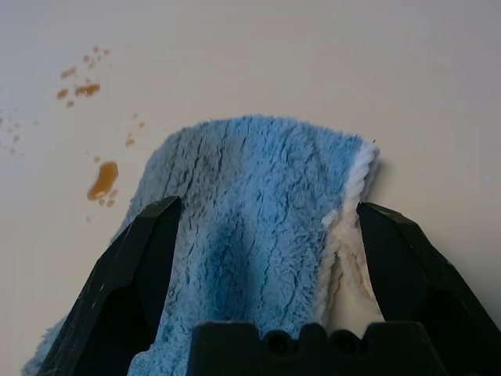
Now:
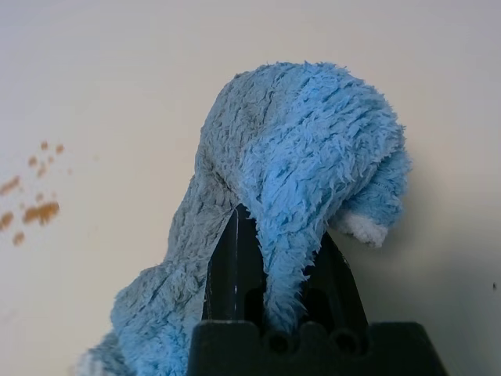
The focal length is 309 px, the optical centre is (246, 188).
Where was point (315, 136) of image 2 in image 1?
moved
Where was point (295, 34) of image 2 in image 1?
out of view
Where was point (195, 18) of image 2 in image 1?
out of view
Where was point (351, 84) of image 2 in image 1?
moved
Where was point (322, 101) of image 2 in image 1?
moved
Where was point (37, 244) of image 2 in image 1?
[91, 106]
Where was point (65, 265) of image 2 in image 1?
[108, 117]
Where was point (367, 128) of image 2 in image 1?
moved
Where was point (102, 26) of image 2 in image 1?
out of view
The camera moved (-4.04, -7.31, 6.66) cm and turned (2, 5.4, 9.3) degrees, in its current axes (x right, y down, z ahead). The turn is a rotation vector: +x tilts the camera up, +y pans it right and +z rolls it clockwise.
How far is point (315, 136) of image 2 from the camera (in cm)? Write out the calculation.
In image 1: it moved, so can't triangulate
Depth by eye ≈ 8.6 cm
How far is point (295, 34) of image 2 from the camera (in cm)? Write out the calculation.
In image 1: out of view, so can't triangulate
Depth by eye ≈ 21.8 cm
